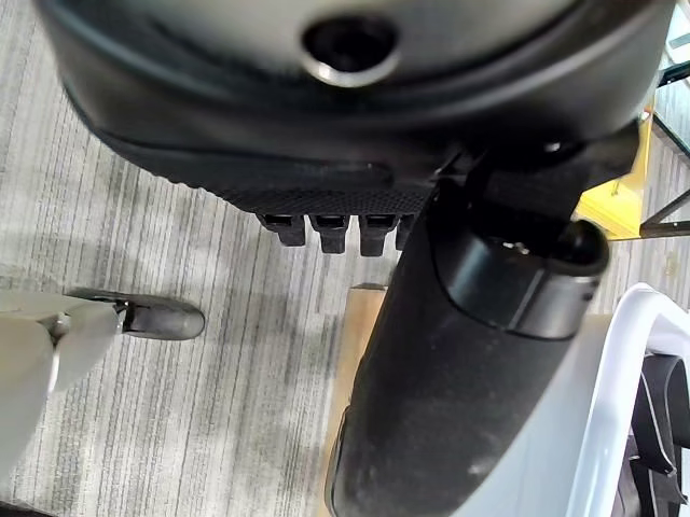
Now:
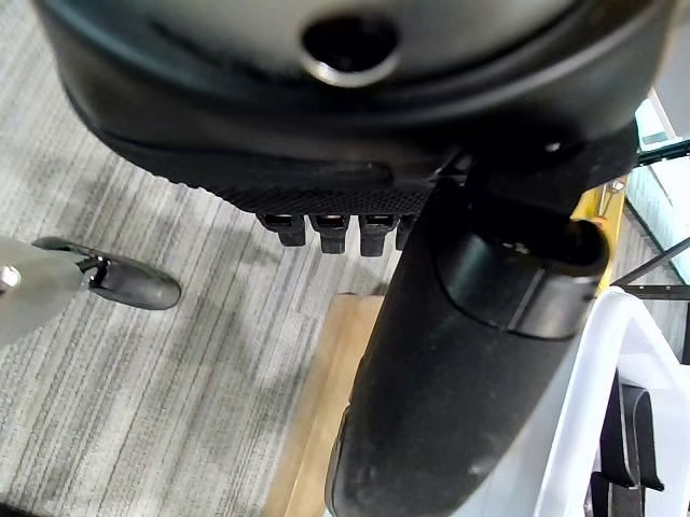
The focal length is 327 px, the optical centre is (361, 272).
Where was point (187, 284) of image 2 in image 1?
[208, 309]
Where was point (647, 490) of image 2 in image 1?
[683, 452]
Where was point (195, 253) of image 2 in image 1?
[209, 278]
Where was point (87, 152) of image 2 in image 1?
[84, 202]
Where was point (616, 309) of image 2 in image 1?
[637, 309]
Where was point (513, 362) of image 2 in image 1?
on the gripper
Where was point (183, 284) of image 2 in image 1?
[205, 310]
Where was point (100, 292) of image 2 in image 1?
[132, 333]
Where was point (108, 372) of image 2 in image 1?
[156, 402]
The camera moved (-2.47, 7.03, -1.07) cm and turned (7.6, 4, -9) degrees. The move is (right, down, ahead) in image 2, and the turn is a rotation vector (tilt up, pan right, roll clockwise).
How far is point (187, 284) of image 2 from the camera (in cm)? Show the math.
Same point in image 1: (208, 309)
Lens distortion: small
Corrected for the turn = (208, 309) rotated by (-7.6, -4, 9) degrees = (168, 328)
Disparity in y = 328 - 284 = 44 px
Pixels from centre = 328 - 272 = 56 px
Depth = (focal length * move down - pixels from centre * move ahead) / disparity = (327 * 7.03 - 56 * (-1.07)) / 44 = (2298.81 - (-59.92)) / 44 = 2358.73 / 44 = 53.6 cm
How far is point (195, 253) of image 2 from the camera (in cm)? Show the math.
Same point in image 1: (209, 278)
Lens distortion: small
Corrected for the turn = (209, 278) rotated by (-7.6, -4, 9) degrees = (177, 296)
Disparity in y = 296 - 253 = 43 px
Pixels from centre = 296 - 272 = 24 px
Depth = (focal length * move down - pixels from centre * move ahead) / disparity = (327 * 7.03 - 24 * (-1.07)) / 43 = (2298.81 - (-25.68)) / 43 = 2324.49 / 43 = 54.1 cm
